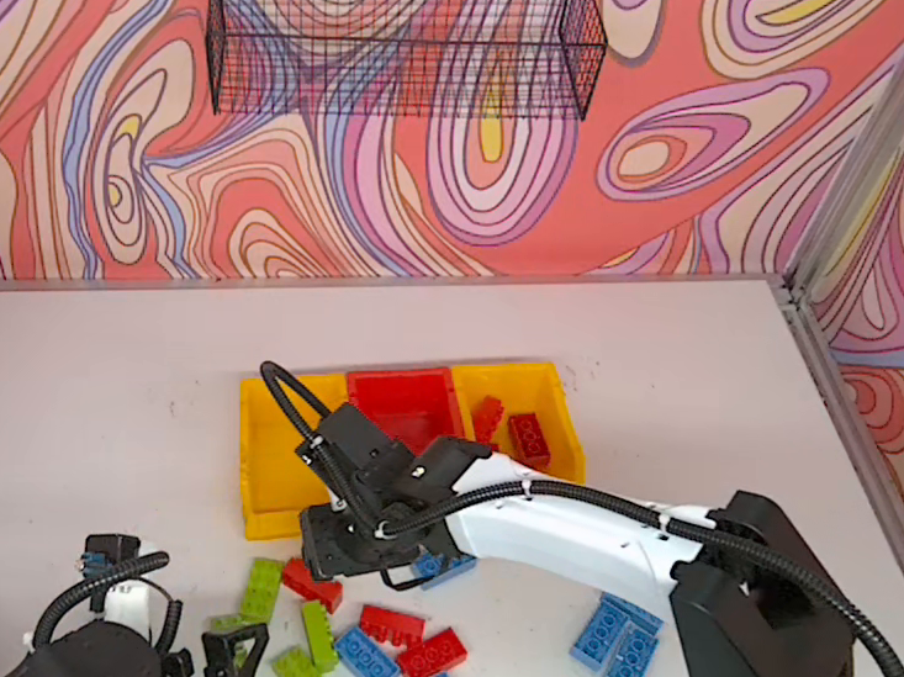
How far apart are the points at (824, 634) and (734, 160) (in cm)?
78.7
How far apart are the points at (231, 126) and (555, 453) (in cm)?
55.3
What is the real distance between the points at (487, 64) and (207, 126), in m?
0.345
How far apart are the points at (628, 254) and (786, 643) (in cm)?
84.9
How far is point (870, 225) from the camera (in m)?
1.148
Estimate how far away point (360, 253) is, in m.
1.265
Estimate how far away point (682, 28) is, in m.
1.020
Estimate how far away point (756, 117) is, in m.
1.105
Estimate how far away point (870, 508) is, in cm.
102.7
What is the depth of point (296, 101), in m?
1.090
